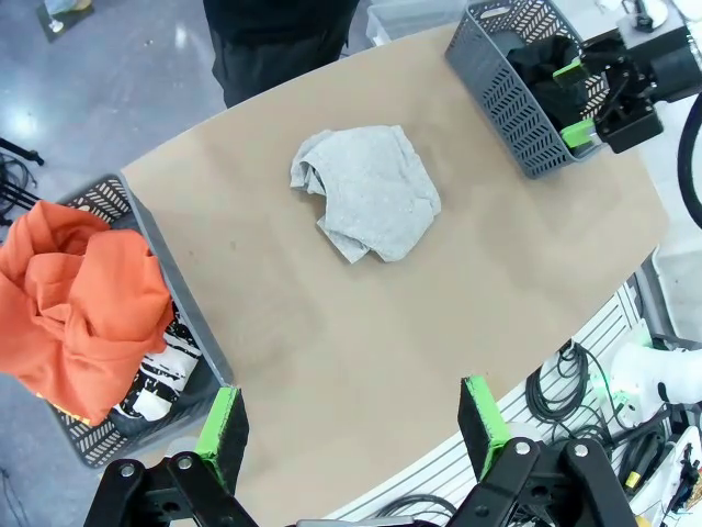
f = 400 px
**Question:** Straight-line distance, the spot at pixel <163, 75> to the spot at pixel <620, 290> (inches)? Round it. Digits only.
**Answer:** 70

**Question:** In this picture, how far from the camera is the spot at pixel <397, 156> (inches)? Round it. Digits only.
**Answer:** 21

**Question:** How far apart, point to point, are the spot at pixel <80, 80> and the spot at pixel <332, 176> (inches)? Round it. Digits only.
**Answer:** 64

